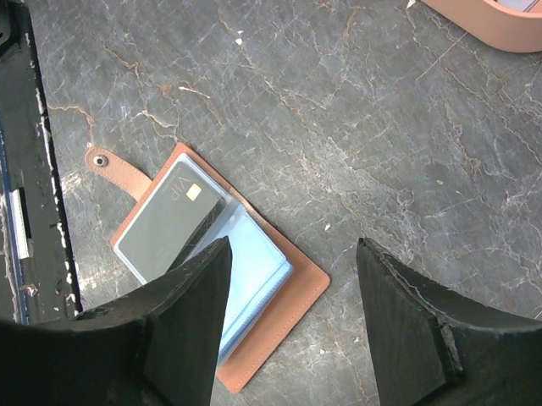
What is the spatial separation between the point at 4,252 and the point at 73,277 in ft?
0.290

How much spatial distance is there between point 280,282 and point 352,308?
49 mm

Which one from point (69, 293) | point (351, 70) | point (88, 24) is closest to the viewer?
point (351, 70)

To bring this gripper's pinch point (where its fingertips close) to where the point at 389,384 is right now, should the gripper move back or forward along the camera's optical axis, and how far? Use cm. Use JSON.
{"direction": "back", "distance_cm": 5.2}

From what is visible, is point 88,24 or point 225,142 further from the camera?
point 88,24

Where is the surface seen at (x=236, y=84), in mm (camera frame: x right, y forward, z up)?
(-26, 283, 91)

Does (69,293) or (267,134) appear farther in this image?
(69,293)

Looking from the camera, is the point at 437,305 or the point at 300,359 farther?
the point at 300,359

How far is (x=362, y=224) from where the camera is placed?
0.754ft

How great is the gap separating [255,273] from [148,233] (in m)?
0.099

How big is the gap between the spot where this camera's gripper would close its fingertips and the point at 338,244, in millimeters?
93

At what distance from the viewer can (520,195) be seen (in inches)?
7.66

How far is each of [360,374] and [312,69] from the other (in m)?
0.205

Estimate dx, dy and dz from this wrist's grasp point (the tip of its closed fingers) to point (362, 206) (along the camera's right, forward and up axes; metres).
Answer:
(0.050, 0.082, 0.015)

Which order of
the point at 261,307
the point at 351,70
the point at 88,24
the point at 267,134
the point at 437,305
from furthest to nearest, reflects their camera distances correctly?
the point at 88,24 → the point at 267,134 → the point at 351,70 → the point at 261,307 → the point at 437,305

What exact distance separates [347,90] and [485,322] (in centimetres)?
20.8

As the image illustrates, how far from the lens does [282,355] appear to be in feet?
0.791

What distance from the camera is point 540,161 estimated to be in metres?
0.193

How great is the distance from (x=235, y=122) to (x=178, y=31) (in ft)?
0.346

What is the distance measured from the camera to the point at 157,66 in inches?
12.61

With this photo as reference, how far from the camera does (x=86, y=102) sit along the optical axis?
35.1cm

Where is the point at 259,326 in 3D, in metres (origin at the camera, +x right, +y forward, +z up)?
(-0.007, 0.248, -0.083)

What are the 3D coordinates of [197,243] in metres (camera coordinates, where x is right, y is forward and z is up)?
(-0.051, 0.264, -0.029)

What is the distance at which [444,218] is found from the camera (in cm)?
21.0

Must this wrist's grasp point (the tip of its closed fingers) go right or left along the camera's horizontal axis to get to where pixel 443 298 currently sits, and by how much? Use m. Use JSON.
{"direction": "right", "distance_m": 0.031}

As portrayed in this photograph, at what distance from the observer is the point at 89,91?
351 millimetres

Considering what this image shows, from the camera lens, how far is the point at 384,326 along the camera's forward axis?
0.102 metres
